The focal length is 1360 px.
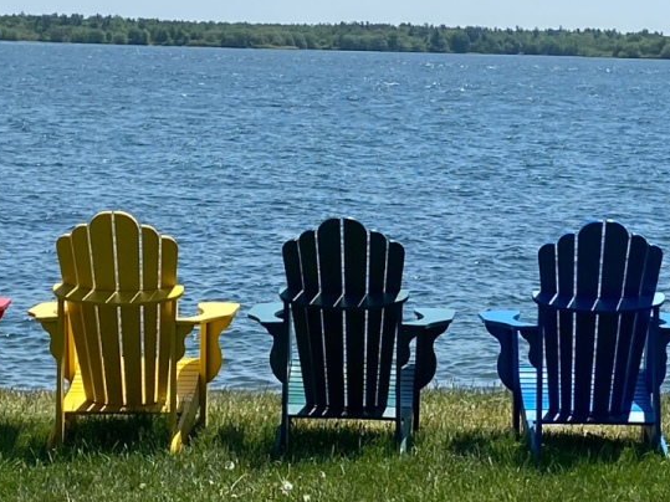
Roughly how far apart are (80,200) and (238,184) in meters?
4.72

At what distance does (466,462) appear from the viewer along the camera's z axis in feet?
20.7

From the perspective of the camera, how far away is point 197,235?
2306cm

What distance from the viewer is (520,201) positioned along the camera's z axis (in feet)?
96.2

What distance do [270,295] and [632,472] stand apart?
38.1 feet

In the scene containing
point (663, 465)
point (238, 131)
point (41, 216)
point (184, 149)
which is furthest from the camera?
point (238, 131)

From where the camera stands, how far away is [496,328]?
7361 mm

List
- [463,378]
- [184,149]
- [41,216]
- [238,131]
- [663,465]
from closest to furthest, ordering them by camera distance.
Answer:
[663,465], [463,378], [41,216], [184,149], [238,131]

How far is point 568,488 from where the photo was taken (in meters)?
5.83

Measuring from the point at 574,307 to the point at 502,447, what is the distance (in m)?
0.78

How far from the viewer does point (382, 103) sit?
241ft

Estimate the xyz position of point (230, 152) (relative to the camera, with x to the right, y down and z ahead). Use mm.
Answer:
(-3087, -2926, 40206)

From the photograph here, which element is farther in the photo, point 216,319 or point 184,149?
point 184,149

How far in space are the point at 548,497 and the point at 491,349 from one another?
8.34 metres

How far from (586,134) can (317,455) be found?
157 feet

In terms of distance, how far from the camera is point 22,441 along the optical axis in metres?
6.79

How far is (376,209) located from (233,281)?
30.5 feet

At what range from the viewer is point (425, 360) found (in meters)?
7.17

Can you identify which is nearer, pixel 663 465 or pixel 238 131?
pixel 663 465

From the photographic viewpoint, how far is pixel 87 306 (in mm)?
6825

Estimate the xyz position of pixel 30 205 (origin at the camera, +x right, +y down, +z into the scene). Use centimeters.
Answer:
(-586, -88, 2632)

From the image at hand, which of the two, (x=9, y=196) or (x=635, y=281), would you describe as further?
(x=9, y=196)

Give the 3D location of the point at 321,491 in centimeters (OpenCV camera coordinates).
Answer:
(-6, 101, 577)
